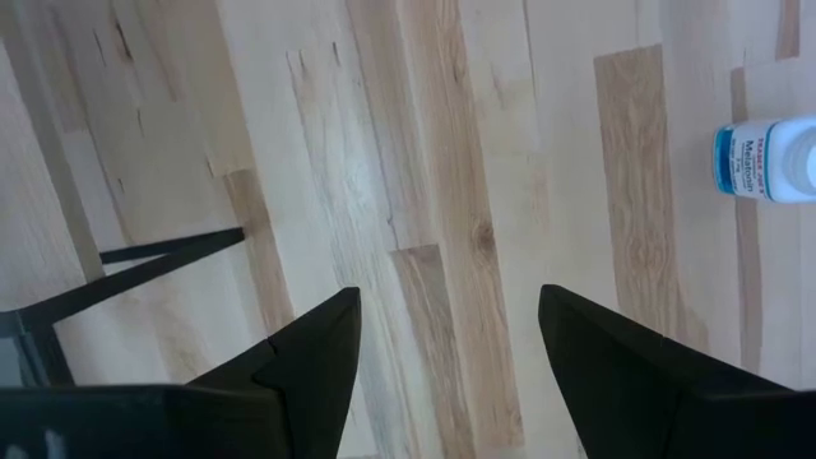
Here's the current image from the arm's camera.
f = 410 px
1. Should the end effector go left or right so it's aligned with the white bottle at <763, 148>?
right
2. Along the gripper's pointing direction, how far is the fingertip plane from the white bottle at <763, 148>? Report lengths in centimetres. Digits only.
15.5
